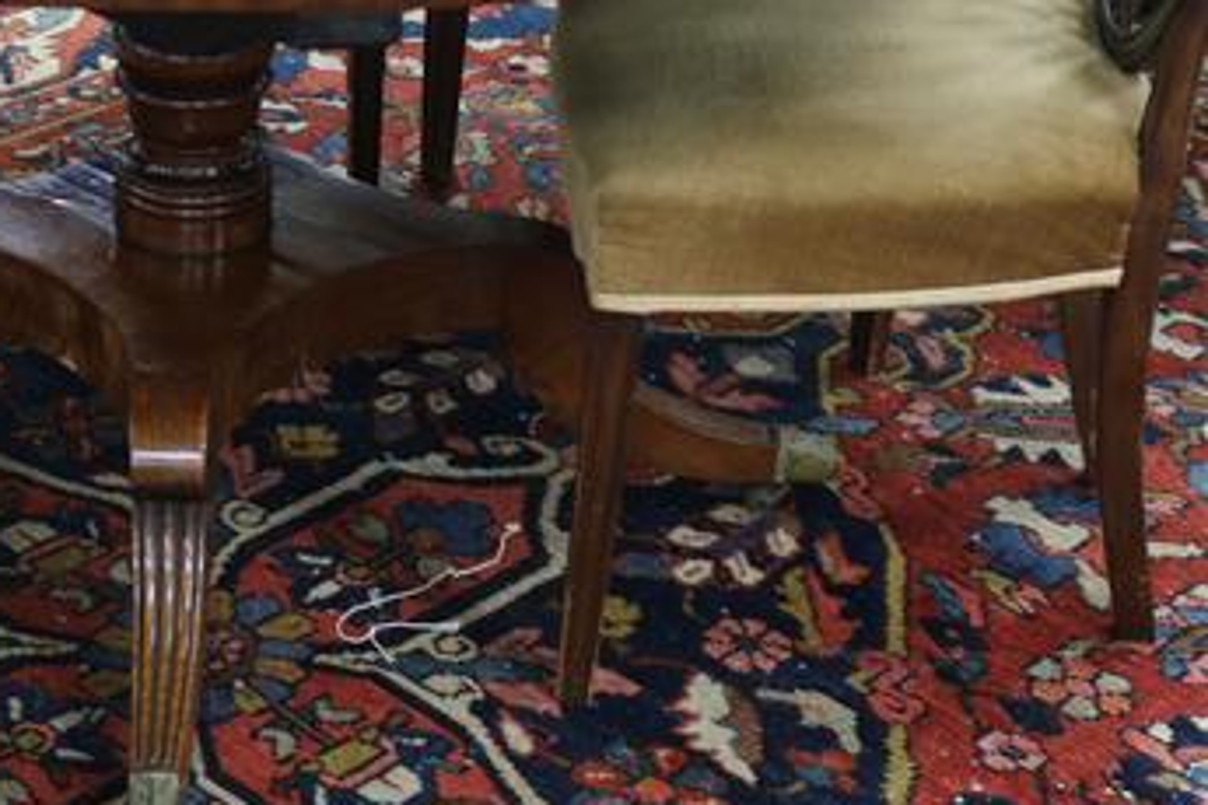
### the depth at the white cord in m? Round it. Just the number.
2.8

